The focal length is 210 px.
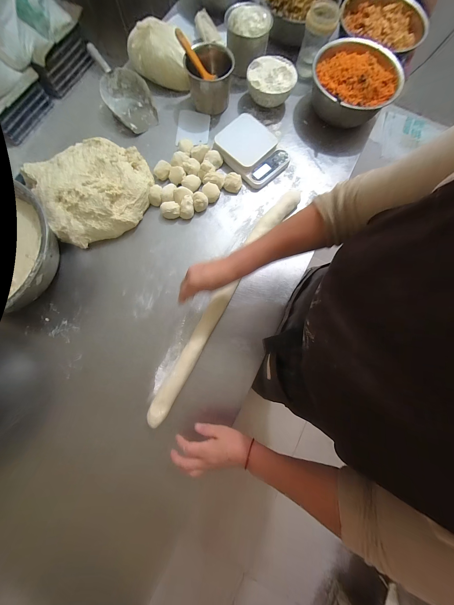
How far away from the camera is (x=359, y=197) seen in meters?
0.292

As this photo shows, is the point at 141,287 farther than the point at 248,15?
No

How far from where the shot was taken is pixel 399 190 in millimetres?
258

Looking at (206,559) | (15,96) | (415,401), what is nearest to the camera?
(415,401)

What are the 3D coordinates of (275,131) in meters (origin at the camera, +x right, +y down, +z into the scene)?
(0.146, -0.519, 0.627)

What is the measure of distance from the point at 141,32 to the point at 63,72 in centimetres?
173.4

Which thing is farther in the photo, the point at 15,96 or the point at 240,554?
the point at 15,96

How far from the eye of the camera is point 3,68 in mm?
1365

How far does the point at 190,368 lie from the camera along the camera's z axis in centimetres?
47.0

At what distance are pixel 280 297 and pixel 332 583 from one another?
1.652 m

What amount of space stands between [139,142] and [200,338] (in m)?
0.607

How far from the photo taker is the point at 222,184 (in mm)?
573

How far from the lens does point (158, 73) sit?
644 millimetres

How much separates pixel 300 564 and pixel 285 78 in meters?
2.186

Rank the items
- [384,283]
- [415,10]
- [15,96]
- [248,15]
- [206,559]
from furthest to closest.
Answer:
[15,96], [206,559], [415,10], [248,15], [384,283]

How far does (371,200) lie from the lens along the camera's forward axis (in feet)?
0.931

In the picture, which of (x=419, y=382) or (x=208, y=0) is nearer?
(x=419, y=382)

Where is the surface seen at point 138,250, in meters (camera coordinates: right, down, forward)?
(-0.235, -0.137, 0.547)

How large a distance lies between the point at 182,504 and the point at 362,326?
178.1 centimetres

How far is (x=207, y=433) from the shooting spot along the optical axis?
415 millimetres

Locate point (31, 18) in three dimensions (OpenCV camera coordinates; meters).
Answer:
(-1.338, -1.947, 1.418)

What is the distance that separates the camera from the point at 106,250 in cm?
54.2

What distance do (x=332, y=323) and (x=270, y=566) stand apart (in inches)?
67.42
